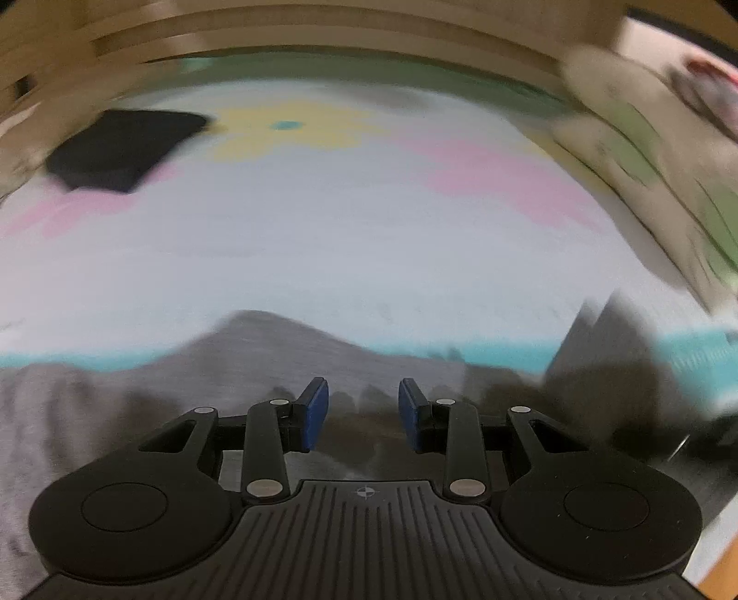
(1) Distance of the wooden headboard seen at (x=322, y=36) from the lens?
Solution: 80.4 cm
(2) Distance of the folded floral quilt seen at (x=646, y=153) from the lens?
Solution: 43.2 cm
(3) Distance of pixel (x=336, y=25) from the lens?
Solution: 78.1 cm
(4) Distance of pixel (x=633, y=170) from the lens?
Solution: 46.8 cm
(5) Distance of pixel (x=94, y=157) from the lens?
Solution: 33.9 cm
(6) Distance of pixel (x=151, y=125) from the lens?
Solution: 39.9 cm
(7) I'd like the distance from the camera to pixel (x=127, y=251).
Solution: 27.3 cm
